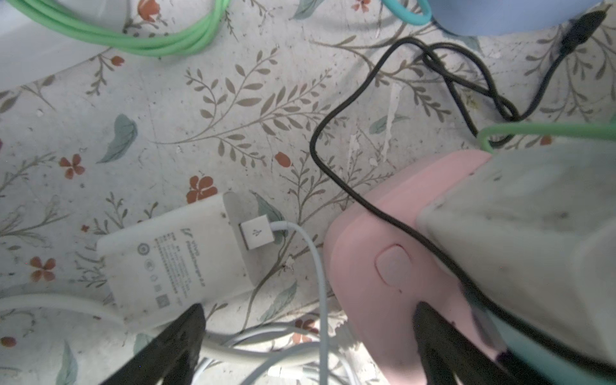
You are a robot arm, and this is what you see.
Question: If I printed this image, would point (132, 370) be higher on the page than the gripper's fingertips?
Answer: no

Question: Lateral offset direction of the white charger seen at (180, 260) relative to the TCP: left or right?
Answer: left

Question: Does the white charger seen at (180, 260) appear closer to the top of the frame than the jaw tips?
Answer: yes

